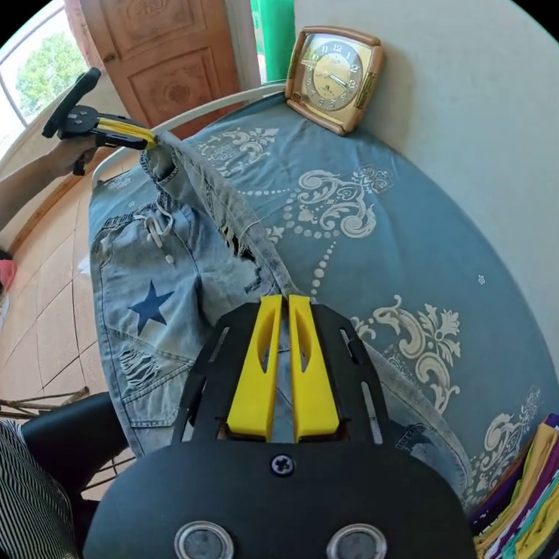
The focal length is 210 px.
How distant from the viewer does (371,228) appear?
475 millimetres

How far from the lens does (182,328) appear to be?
0.358 meters

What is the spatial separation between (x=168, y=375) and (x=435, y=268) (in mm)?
627

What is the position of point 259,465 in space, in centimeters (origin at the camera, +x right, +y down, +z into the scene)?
(-0.5, 4.6, 4.0)

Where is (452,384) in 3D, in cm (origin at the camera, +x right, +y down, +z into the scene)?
(36.4, 20.5, 31.6)

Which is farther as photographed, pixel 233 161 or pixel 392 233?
pixel 233 161

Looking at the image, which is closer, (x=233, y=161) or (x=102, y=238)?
(x=102, y=238)

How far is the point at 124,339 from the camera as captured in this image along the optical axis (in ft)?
1.246

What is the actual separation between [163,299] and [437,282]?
0.611m

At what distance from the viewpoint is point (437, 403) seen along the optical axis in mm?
304

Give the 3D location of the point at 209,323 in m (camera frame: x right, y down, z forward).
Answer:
(-0.132, 0.080, 0.377)

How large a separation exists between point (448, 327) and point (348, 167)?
50.1cm

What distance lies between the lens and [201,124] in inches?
27.55

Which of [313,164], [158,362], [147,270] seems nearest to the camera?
[158,362]

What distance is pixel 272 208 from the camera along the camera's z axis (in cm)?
50.9

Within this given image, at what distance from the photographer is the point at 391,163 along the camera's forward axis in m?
0.583

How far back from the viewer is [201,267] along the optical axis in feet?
1.423

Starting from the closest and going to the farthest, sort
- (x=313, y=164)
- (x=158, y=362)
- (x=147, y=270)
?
(x=158, y=362), (x=147, y=270), (x=313, y=164)

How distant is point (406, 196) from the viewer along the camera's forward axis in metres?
0.521

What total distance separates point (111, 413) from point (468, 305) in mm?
865

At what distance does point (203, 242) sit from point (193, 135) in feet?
1.859

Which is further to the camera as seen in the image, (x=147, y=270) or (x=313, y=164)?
(x=313, y=164)

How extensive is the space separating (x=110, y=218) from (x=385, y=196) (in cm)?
78.9
